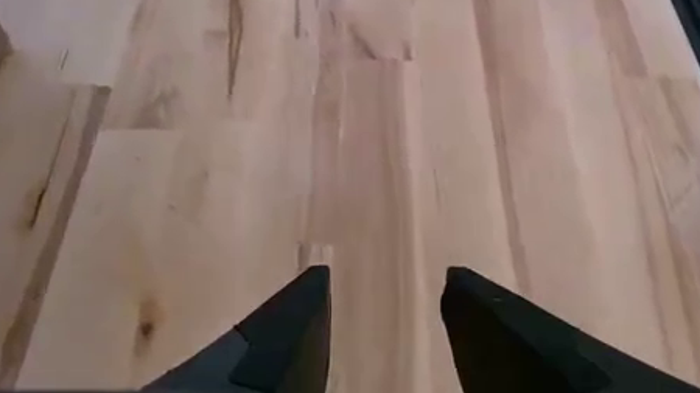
[request] Is the spot at pixel (478, 79) more than 30 in from where the picture was taken? Yes or no?
[reply] No
[request] I need to know which is nearer the camera, the spot at pixel (223, 392) or the spot at pixel (629, 75).
[reply] The spot at pixel (223, 392)
[request] Estimate how far from the lens the spot at pixel (367, 118) is. (Unit: inches)
[reply] 11.4 in
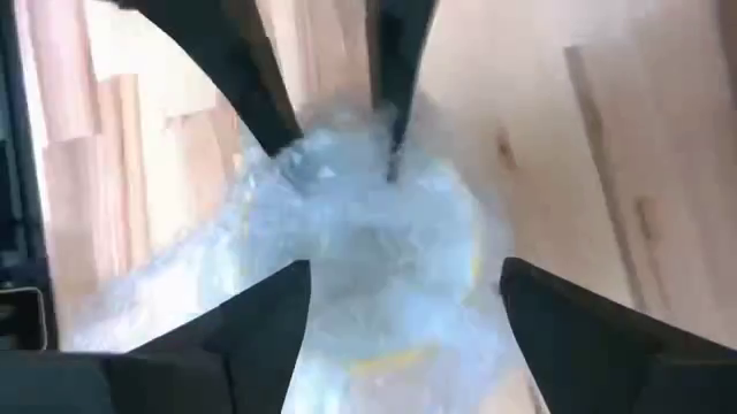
[request] Is the spot at pixel (203, 285) more than 11 in from where the picture was taken? Yes or no?
[reply] No
[request] Estimate how far from the lens the spot at pixel (610, 35) is. (Unit: inches)
[reply] 8.8 in
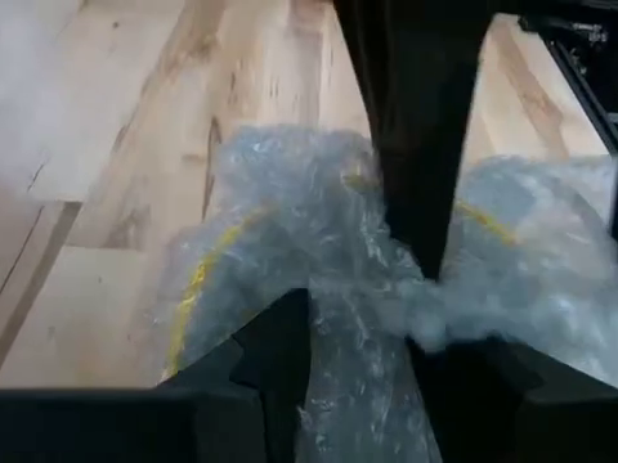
[request] Is the spot at pixel (412, 299) more than 1.8 in from where the picture was taken? Yes or no?
[reply] Yes
[request] Estimate how far from the lens the spot at pixel (564, 130) is. (Unit: inches)
[reply] 13.3 in
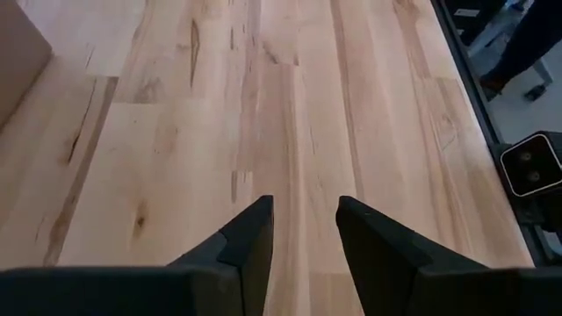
[request] Is the spot at pixel (183, 211) more than 4.8 in from where the picture was taken? Yes or no?
[reply] Yes
[request] Estimate how far from the lens the spot at pixel (387, 193) is. (Unit: inches)
[reply] 9.8 in
